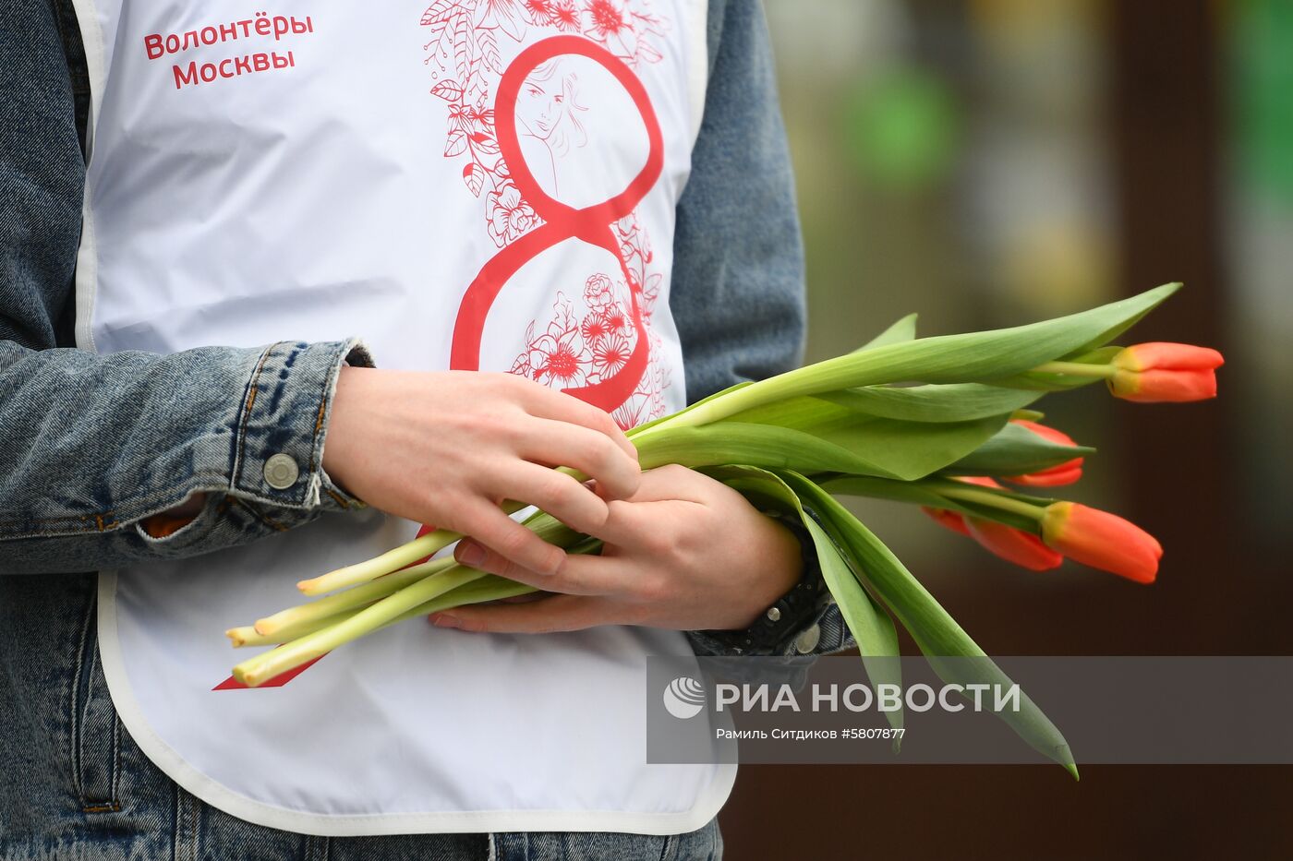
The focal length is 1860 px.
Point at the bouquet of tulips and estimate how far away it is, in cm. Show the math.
Position in the image: (825, 455)
Endpoints: (228, 634), (1213, 393)
Span in the image = √((1213 - 228)² + (634 - 393)²) = 1014 px
True span ≈ 48.4 cm
Distance = focal length × true span / span in the image = 1860 × 48.4 / 1014 = 88.8 cm
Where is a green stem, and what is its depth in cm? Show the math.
Position in the image: (351, 627)
Endpoints: (236, 679), (482, 573)
Span in the image = √((482 - 236)² + (679 - 573)²) = 268 px
True span ≈ 11.1 cm
Distance = focal length × true span / span in the image = 1860 × 11.1 / 268 = 77.0 cm
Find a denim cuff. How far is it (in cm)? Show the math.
Position in the image: (291, 425)
Endpoints: (275, 506), (308, 344)
Span in the image = √((308 - 275)² + (506 - 344)²) = 165 px
True span ≈ 6.9 cm
Distance = focal length × true span / span in the image = 1860 × 6.9 / 165 = 77.8 cm
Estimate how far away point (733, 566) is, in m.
0.873
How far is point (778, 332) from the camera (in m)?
1.080
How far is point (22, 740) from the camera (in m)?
0.819
